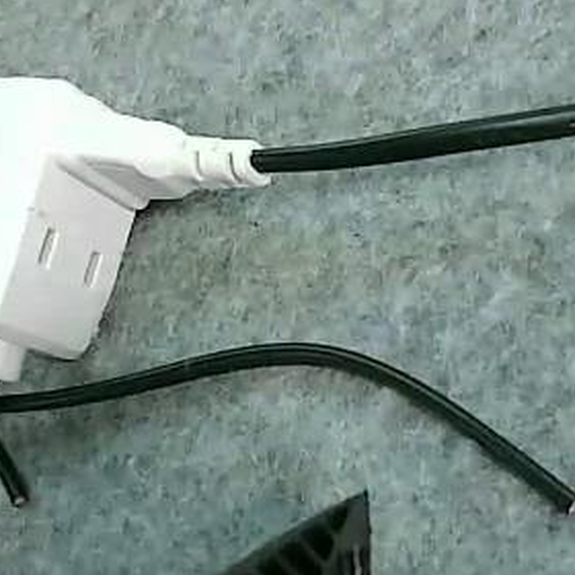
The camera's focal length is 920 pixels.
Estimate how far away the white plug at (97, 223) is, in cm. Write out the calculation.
True size ≈ 4.8 cm
Opposite edges: (55, 356), (131, 117)
Size in the image = √((131 − 55)² + (356 − 117)²) = 251 px
Distance from the camera = focal length × true size ÷ size in the image = 920 × 4.8 ÷ 251 = 17.6 cm
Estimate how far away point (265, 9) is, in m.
0.193
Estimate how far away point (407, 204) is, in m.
0.171
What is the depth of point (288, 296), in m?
0.175
